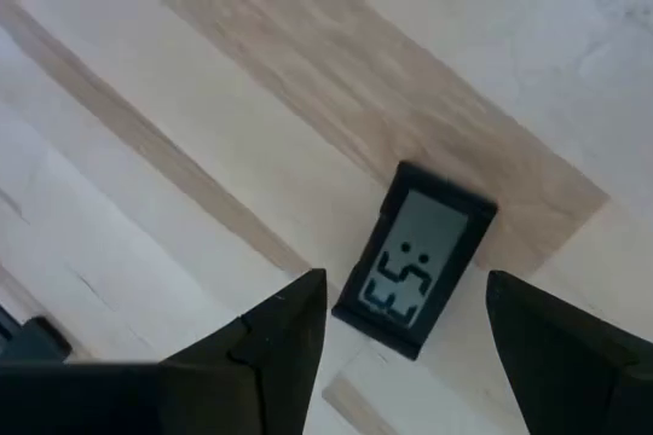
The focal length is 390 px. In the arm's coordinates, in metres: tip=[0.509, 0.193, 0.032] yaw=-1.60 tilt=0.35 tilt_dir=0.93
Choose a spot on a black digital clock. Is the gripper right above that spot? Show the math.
Black digital clock: at (435, 218)
Spot straight below the gripper: (422, 261)
Gap right in the image ≈ 0.005 m
Gap up in the image ≈ 0.015 m
Image right, in the arm's axes = (cos(yaw), sin(yaw)) = (cos(-1.60), sin(-1.60)) = (-0.029, -1.000)
Image up, in the arm's axes = (-sin(yaw), cos(yaw)) = (1.000, -0.029)
Move = gap right × image right + gap up × image up = 0.005 × (-0.029, -1.000) + 0.015 × (1.000, -0.029) = (0.015, -0.005) m
Goal = tip + move = (0.509, 0.193) + (0.015, -0.005) = (0.524, 0.188) m
Length of the move = √(0.015² + (-0.005)²) = 0.016 m
Lined up (within 0.02 m)? 0.016 < 0.02, so yes
